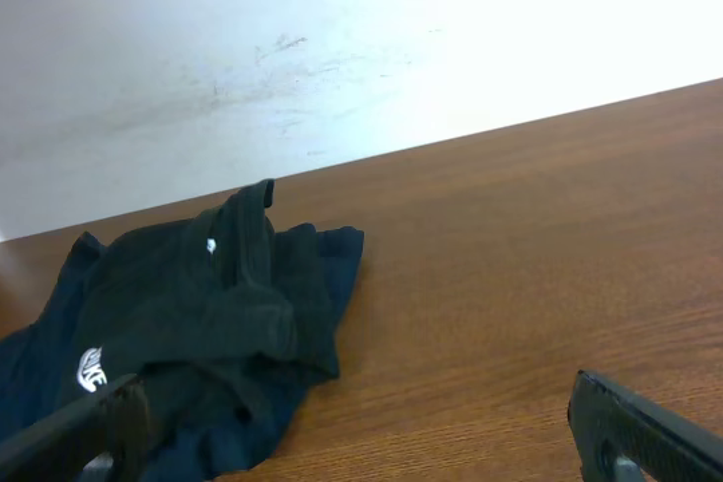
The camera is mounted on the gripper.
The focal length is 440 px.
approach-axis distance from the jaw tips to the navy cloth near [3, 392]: 6 inches.
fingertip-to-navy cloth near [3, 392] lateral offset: 10 inches to the left.
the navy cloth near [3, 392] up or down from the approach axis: Down.
